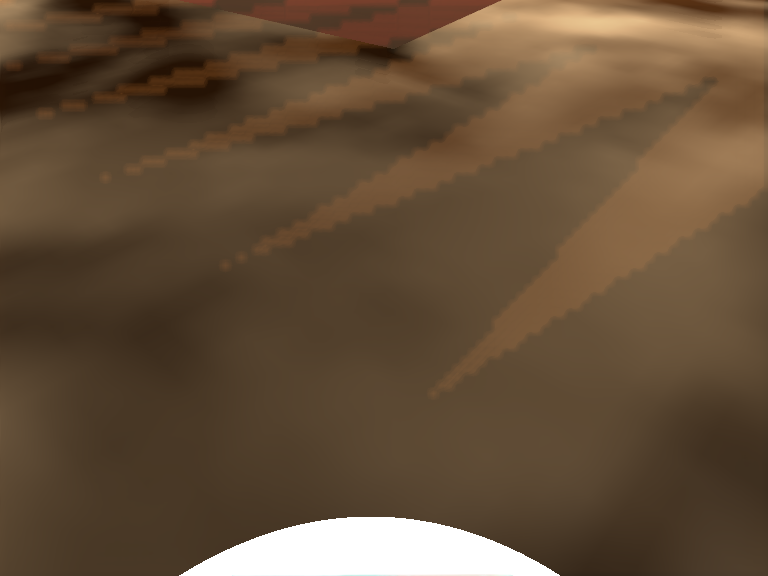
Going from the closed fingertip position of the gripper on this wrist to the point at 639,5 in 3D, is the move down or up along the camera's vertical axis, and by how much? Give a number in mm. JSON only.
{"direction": "up", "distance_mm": 33}

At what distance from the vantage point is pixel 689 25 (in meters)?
0.065

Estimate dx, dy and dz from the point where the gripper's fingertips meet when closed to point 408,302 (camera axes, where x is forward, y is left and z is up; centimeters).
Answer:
(-11.0, -0.1, -0.3)

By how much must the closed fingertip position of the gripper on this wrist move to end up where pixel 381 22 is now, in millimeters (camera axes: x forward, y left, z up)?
(-73, 0, 27)

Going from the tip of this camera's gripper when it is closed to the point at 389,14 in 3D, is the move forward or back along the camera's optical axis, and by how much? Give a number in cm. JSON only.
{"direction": "back", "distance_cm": 7.0}

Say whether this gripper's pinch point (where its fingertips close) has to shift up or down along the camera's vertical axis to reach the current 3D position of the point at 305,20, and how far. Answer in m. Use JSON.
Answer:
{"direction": "up", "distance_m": 0.027}

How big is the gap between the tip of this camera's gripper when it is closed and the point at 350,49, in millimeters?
83

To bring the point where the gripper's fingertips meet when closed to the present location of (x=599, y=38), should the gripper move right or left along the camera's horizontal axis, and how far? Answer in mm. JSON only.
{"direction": "right", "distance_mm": 23}

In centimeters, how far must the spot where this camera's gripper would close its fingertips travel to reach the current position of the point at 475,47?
8.2

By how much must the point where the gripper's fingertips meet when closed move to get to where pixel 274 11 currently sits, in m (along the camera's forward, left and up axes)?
(-0.070, 0.013, 0.030)

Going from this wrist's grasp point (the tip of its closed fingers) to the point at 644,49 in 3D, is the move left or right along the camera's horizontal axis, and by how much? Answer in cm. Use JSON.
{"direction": "right", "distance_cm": 2.7}

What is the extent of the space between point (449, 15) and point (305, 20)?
0.017m

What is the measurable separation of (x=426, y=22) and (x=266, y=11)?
19 millimetres

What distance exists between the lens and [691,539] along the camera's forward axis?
0.060ft

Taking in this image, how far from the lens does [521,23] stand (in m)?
0.065

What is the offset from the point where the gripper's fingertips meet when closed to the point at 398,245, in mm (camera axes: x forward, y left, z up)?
(-106, -1, 0)

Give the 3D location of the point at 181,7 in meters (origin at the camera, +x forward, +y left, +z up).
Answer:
(0.067, 0.024, 0.033)

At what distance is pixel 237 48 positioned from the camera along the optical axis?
0.056 metres

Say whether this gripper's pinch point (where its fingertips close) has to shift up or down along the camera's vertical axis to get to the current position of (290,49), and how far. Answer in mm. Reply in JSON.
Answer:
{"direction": "up", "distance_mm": 21}
